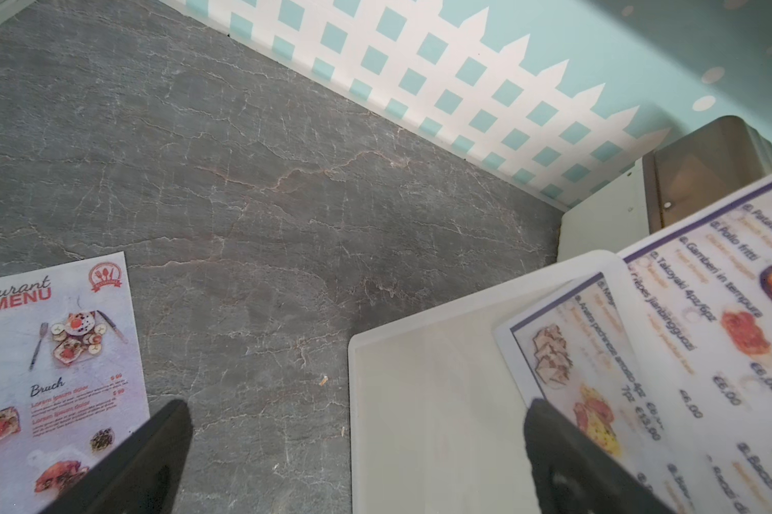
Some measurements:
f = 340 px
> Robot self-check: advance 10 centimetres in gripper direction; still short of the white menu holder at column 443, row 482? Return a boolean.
False
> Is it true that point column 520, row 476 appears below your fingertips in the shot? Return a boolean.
True.
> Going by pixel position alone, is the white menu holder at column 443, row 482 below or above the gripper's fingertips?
Below.
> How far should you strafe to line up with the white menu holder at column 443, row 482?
Right 5.5 centimetres.
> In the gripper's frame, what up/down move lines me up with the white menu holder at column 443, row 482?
Down 13.8 centimetres.
